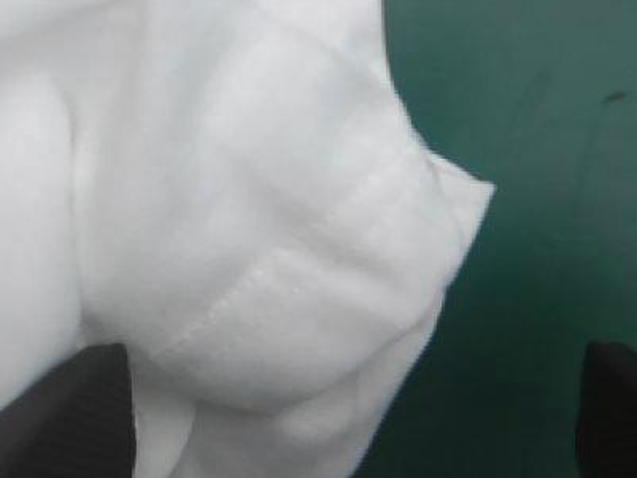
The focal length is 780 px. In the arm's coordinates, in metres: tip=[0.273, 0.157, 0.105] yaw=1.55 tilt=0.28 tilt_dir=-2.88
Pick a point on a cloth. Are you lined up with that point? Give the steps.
Cloth: at (123, 126)
Going straight down, the gripper lands at: (354, 378)
Gap right in the image ≈ -0.035 m
Gap up in the image ≈ 0.042 m
Image right, in the arm's axes = (cos(yaw), sin(yaw)) = (cos(1.55), sin(1.55)) = (0.021, 1.000)
Image up, in the arm's axes = (-sin(yaw), cos(yaw)) = (-1.000, 0.021)
Move = gap right × image right + gap up × image up = -0.035 × (0.021, 1.000) + 0.042 × (-1.000, 0.021) = (-0.043, -0.034) m
Goal = tip + move = (0.273, 0.157) + (-0.043, -0.034) = (0.230, 0.123) m
Length of the move = √((-0.043)² + (-0.034)²) = 0.055 m
Lined up (within 0.02 m)? 0.055 ≥ 0.02, so no
